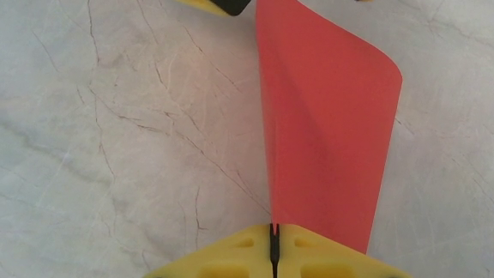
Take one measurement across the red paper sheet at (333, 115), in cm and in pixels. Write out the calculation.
Actual size ~ 6.6 cm
Edge pixels: (262, 101), (391, 127)
Size in pixels = sqrt((391 - 262)**2 + (127 - 101)**2) = 132 px
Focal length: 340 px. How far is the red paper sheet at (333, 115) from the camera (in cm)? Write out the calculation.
Distance = focal length * actual size / size in pixels = 340 * 6.6 / 132 = 17.0 cm
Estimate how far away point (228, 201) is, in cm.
13.9
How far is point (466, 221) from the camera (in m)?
0.159
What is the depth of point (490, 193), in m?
0.167
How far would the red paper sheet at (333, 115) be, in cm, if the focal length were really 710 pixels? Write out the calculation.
Distance = focal length * actual size / size in pixels = 710 * 6.6 / 132 = 35.5 cm
